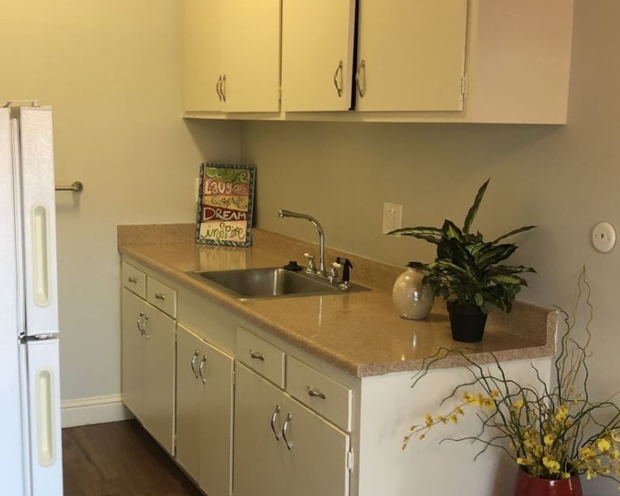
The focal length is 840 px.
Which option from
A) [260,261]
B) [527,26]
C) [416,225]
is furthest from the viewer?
[260,261]

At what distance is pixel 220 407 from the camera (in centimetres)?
290

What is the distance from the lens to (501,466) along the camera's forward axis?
227 centimetres

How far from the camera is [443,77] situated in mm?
2150

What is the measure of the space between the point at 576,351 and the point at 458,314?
1.04 ft

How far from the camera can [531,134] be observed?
92.6 inches

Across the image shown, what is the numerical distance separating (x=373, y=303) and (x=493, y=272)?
63 cm

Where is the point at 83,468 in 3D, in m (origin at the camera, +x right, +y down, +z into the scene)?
(-0.96, 0.94, 3.54)

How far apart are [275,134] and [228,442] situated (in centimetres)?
159

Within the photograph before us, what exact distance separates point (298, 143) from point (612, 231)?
71.9 inches

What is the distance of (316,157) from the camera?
3.54m

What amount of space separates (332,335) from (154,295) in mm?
1460

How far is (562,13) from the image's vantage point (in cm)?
218

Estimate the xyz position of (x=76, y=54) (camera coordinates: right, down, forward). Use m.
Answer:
(-1.06, -0.88, 3.82)

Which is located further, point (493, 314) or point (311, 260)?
point (311, 260)

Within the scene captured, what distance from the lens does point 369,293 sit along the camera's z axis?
295 centimetres

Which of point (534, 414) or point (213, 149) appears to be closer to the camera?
point (534, 414)

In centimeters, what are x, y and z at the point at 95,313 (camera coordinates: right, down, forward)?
(-103, 31, 401)

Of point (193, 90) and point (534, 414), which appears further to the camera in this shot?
point (193, 90)

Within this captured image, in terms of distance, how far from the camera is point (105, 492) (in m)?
3.33

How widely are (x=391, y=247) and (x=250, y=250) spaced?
1.06 meters

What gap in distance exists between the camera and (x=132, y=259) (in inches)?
151

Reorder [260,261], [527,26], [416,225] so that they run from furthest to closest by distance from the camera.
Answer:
[260,261]
[416,225]
[527,26]
